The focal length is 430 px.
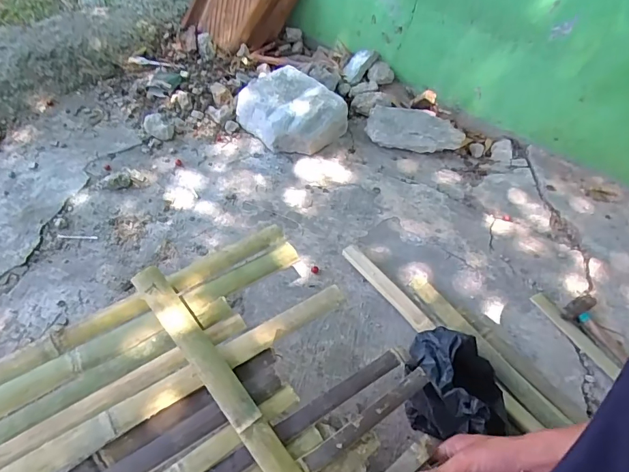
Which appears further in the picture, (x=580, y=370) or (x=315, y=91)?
(x=315, y=91)

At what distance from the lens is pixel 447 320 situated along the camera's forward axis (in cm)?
73.7

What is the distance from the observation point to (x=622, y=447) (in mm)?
333

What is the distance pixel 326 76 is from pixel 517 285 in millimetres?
782

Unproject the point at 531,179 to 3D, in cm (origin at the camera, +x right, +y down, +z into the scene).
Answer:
(52.7, -13.9, 104.2)

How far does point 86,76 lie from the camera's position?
1.231 meters

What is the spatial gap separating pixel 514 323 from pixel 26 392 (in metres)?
0.747

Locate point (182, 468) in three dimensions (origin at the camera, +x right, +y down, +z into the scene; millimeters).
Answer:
(-147, 258, 475)

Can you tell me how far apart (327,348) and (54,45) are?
115.9 centimetres

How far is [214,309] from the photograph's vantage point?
58.0cm

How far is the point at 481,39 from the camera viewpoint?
1.090m

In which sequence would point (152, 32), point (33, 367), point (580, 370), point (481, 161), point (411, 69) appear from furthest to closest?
point (152, 32) > point (411, 69) > point (481, 161) > point (580, 370) > point (33, 367)

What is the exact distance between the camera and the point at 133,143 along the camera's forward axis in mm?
1080

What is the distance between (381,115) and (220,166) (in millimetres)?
434

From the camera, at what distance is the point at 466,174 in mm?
1070

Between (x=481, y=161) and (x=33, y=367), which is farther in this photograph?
(x=481, y=161)

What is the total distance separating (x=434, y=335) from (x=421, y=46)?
0.870m

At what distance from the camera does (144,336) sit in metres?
0.545

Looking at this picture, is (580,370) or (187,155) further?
(187,155)

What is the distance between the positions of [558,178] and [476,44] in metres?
0.400

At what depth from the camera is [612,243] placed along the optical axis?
89.4 cm

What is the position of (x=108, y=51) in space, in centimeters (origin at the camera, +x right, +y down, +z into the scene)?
(-61.9, -55.4, 128.3)

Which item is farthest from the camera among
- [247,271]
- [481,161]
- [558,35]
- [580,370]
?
[481,161]
